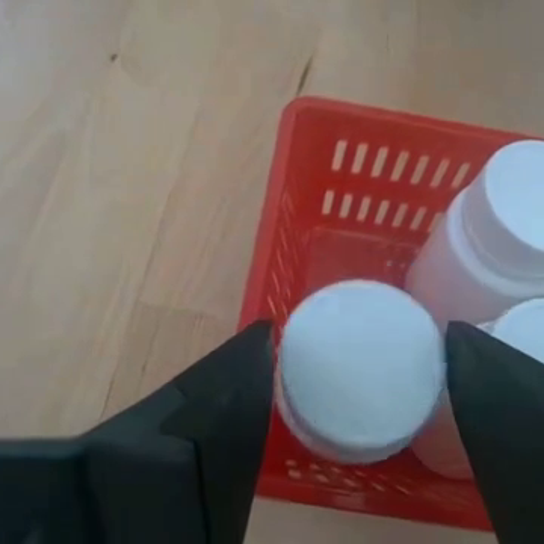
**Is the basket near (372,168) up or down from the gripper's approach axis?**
Go up.

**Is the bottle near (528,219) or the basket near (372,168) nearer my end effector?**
That's the bottle.

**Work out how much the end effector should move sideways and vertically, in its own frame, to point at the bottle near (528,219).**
Move the gripper 4.6 cm to the right and 2.3 cm up.

